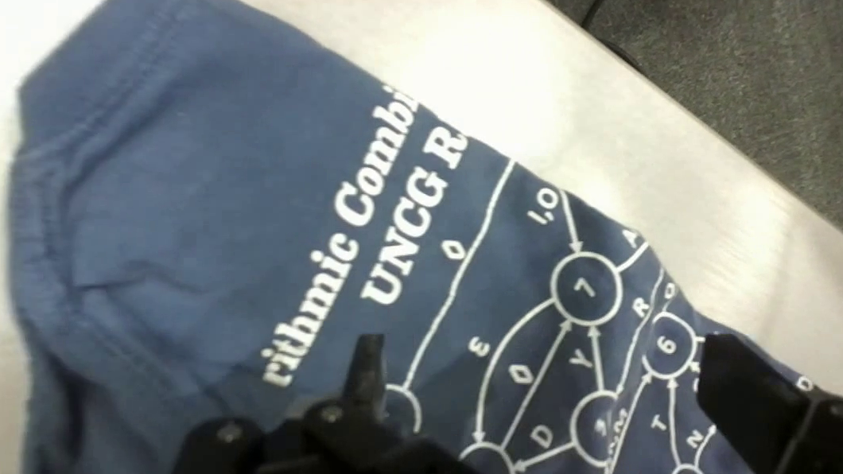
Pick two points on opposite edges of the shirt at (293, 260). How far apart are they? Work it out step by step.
Real size ≈ 20.7 cm
Edges: (10, 286), (633, 229)
Apparent size = √((633 - 10)² + (286 - 229)²) = 626 px
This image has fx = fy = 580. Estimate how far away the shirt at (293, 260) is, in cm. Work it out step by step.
Distance from the camera = focal length × real size / apparent size = 580 × 20.7 / 626 = 19.2 cm
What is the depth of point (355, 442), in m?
0.10
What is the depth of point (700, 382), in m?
0.16
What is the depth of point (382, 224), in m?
0.20
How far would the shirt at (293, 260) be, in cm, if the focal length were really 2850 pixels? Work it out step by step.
Distance from the camera = focal length × real size / apparent size = 2850 × 20.7 / 626 = 94.2 cm
